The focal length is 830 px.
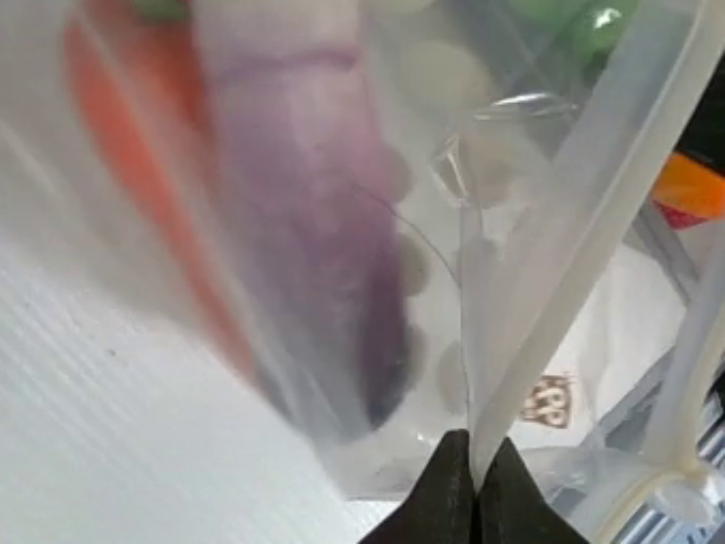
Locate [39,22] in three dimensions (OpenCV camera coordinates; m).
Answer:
(-0.086, -0.067, 0.248)

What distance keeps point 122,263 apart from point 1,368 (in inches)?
1.93

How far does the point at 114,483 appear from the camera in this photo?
307 millimetres

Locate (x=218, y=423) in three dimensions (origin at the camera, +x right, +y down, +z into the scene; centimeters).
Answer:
(-5.3, 5.7, 32.1)

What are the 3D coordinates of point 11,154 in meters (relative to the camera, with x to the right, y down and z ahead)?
(-0.101, -0.034, 0.264)

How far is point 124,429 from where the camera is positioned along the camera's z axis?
304 millimetres

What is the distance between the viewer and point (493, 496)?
107mm

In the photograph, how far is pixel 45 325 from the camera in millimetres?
281

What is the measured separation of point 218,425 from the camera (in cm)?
32.2

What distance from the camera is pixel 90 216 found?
279mm

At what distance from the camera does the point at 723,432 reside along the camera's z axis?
499 mm

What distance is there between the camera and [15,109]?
26.2 centimetres

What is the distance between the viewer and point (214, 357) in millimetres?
313
